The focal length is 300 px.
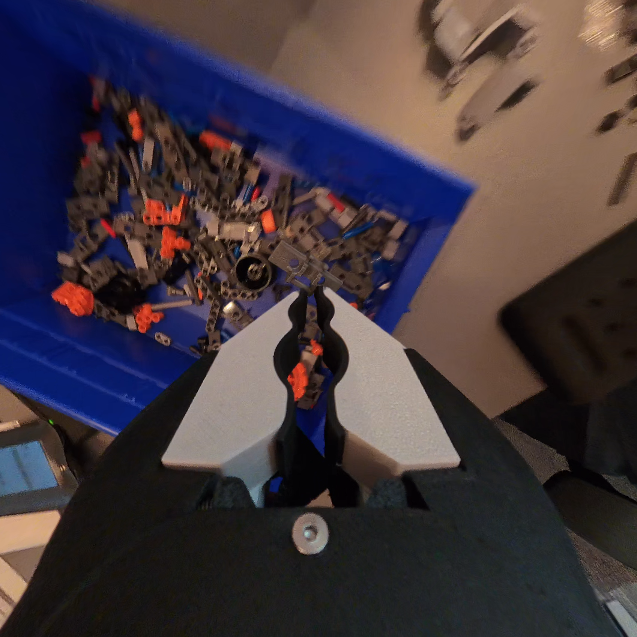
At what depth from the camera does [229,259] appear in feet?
0.822

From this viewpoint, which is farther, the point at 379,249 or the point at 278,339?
the point at 379,249

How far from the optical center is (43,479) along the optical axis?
0.343 m

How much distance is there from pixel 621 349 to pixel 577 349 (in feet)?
0.091

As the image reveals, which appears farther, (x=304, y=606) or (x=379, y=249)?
(x=379, y=249)

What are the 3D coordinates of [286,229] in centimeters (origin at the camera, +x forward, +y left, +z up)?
(23.9, 2.6, 7.0)

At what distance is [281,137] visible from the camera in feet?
0.563

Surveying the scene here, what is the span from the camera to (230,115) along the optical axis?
177 millimetres

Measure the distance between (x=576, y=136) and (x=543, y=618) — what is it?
0.274 m

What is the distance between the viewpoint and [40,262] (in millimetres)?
249

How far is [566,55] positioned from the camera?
0.198 metres

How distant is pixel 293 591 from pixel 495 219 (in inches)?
10.03

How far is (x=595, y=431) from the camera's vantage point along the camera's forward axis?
0.403m

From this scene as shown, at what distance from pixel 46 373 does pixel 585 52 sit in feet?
1.345

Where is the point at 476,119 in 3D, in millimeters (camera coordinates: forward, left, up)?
(200, -102, 129)

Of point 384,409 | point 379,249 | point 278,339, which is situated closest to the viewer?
point 384,409

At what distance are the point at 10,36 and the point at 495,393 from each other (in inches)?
16.25

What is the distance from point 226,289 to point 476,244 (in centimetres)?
20.1

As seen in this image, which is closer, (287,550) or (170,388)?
(287,550)

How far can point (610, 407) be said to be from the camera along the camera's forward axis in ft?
1.235

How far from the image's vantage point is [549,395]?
423mm

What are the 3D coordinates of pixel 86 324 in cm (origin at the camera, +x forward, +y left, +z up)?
(25.9, 20.2, -0.5)

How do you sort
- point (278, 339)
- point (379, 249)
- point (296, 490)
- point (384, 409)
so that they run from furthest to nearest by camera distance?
point (379, 249) > point (296, 490) > point (278, 339) > point (384, 409)
